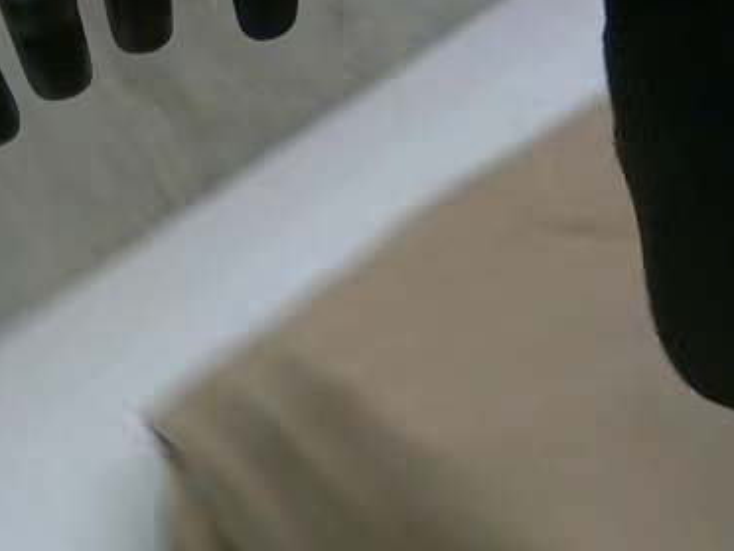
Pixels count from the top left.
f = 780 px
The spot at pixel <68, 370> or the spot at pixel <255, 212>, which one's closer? the spot at pixel <68, 370>
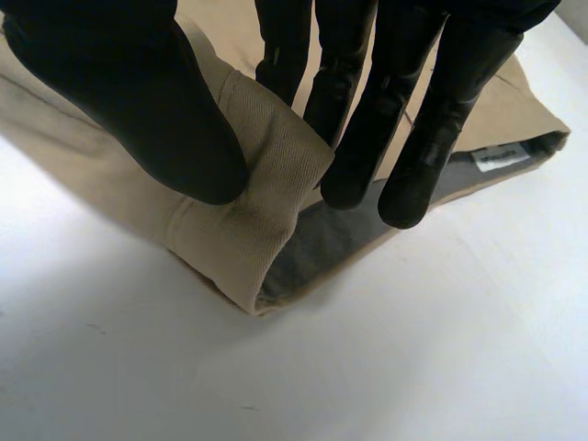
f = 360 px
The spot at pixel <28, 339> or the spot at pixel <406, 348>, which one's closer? the spot at pixel <28, 339>
